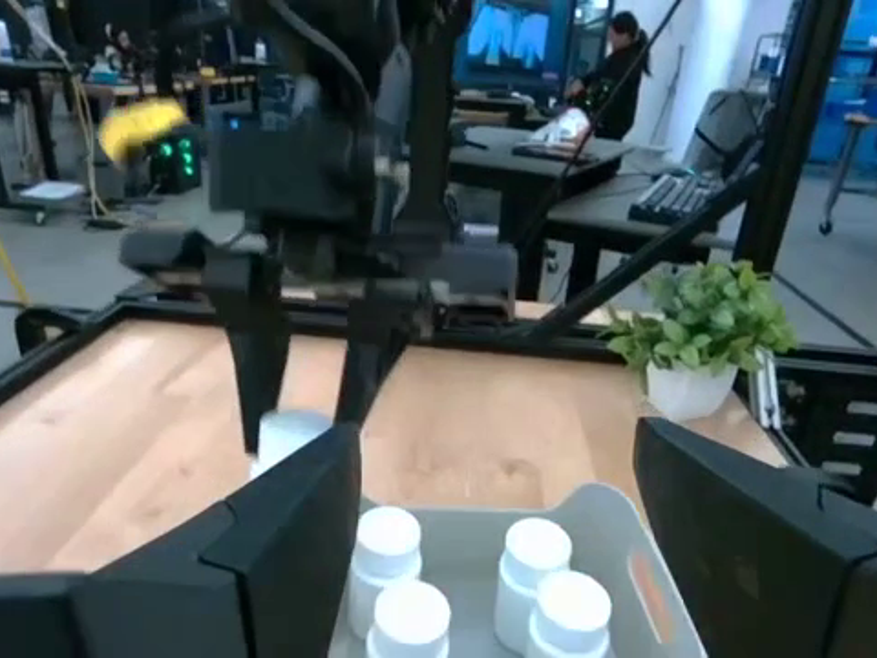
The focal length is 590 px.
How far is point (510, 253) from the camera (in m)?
0.249
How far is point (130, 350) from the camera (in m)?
0.649
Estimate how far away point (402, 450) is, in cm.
52.0
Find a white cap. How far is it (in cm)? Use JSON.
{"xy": [412, 609], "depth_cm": 28.2}
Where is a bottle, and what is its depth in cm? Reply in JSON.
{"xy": [538, 545], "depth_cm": 32.8}
